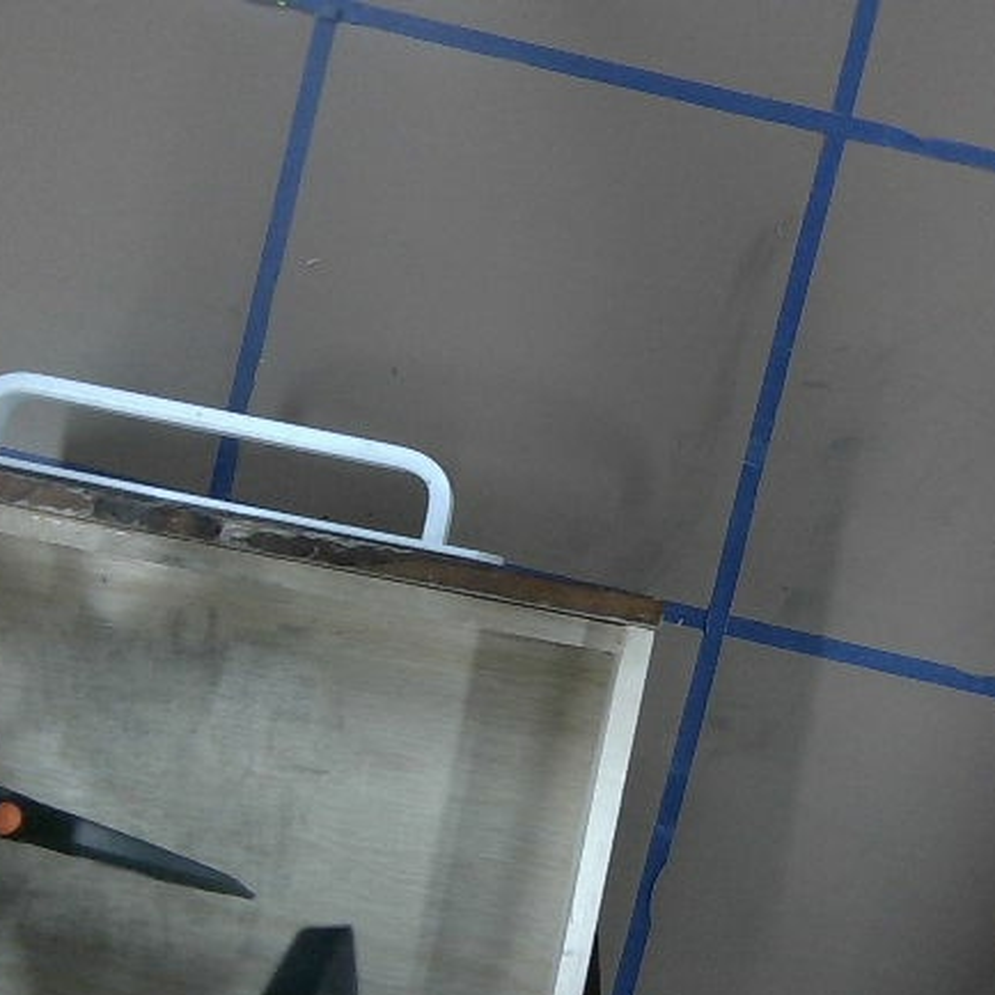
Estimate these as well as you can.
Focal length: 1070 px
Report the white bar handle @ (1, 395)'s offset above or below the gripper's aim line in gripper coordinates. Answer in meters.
up: 0.090 meters
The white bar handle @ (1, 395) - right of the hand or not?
no
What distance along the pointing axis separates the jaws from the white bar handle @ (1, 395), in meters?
0.206 meters
